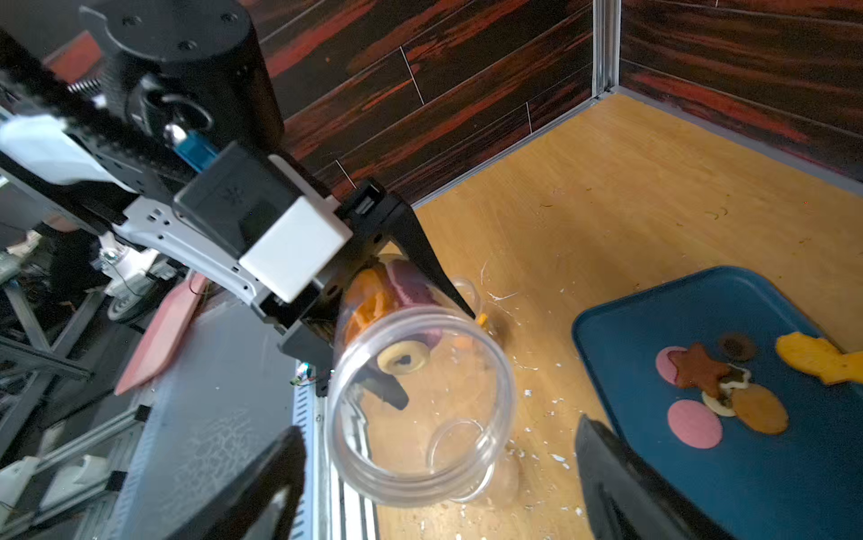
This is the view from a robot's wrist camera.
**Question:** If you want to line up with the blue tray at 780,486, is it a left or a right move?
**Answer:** right

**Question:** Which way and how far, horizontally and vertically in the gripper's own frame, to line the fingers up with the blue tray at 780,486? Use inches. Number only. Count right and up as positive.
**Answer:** [11.7, -7.4]

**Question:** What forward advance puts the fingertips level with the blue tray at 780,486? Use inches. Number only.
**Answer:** 3.7

